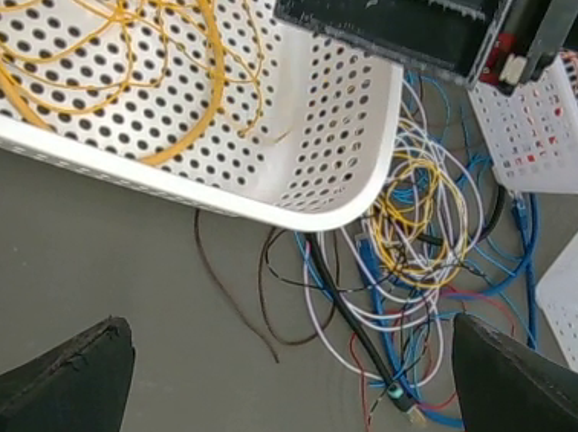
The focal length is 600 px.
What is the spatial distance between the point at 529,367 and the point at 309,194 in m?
0.292

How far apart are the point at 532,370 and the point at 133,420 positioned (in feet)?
0.926

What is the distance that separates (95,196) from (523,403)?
0.297 m

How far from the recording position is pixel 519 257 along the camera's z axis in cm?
58.8

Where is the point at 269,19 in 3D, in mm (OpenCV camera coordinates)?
(-14, -144, 447)

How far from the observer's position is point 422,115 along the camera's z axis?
0.514 metres

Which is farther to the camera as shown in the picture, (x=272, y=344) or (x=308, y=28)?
(x=272, y=344)

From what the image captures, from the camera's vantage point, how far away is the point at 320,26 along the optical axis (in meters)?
0.230

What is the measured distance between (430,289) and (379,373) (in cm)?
8.5

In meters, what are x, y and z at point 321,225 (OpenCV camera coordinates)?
(0.018, 0.006, 0.332)

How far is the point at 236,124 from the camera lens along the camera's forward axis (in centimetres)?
41.1

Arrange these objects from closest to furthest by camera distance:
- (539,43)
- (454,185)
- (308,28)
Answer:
1. (539,43)
2. (308,28)
3. (454,185)

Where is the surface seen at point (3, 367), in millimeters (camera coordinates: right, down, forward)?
(-148, 79, 303)

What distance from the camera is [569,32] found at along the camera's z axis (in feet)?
0.731

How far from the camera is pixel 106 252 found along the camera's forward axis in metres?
0.347

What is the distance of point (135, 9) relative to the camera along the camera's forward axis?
0.383m

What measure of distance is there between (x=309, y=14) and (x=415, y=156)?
0.292m

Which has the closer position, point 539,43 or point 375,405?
point 539,43

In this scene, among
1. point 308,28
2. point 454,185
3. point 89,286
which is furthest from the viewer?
point 454,185

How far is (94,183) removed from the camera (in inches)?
13.84

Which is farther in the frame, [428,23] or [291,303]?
[291,303]

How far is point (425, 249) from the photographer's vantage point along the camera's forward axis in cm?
50.5
